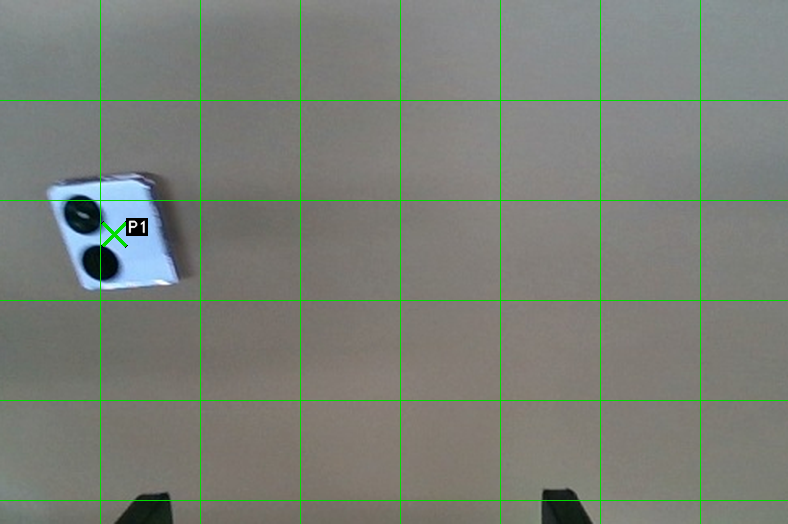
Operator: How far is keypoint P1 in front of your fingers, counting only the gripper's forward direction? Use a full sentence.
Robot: Keypoint P1 lies ahead of the gripper tips, along the gripper axis, by 29.8 centimetres.
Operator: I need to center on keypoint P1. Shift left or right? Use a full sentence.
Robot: Relative to the end effector, keypoint P1 falls on the left.
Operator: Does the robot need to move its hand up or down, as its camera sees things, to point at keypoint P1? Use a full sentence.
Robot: Aiming the end effector at keypoint P1 requires, in the camera image, a move up.
